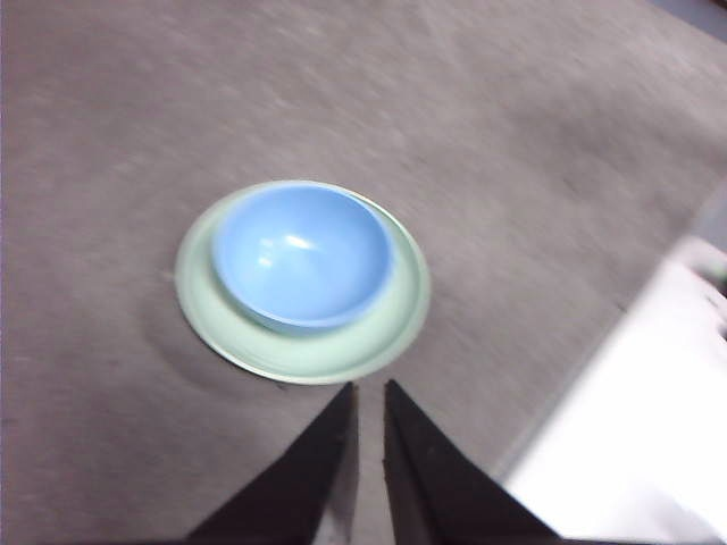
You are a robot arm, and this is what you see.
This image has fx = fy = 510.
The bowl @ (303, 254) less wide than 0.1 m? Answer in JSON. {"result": false}
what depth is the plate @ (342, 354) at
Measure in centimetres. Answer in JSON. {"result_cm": 41}
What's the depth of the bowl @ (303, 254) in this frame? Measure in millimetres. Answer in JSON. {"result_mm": 458}
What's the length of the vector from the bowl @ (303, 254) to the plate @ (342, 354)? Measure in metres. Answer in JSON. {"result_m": 0.10}
